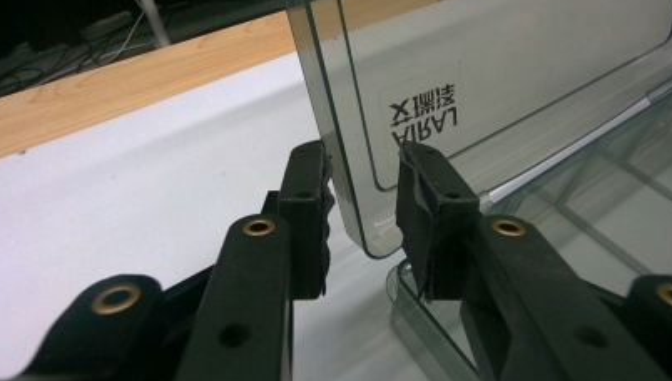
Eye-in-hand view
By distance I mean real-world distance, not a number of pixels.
Q1. How much is the distance from the point at column 49, row 223 to the point at column 81, row 258? Answer in a sentence.
A1. The distance is about 2.9 centimeters.

Q2. nearer the camera? the point at column 427, row 258 or the point at column 49, row 223
Answer in a sentence.
A2. It looks like the point at column 427, row 258 is nearer.

Q3. Does the point at column 497, row 60 sit beyond the 5 centimeters mark from the camera?
A3. yes

Q4. Compute the norm of the vector from the point at column 619, row 231 to the point at column 497, row 60. Tell me briefly.
A4. Close to 9.6 centimeters.

Q5. Farther one, the point at column 572, row 154 or the point at column 619, row 231? Tell me briefly.
A5. Looks like the point at column 619, row 231.

Q6. How far away from the viewer does the point at column 81, row 258 sit? Tell me briefly.
A6. 15.2 centimeters, roughly.

Q7. From this vantage point, how far off is the point at column 363, row 114? Tell me briefly.
A7. About 9.8 centimeters from the camera.

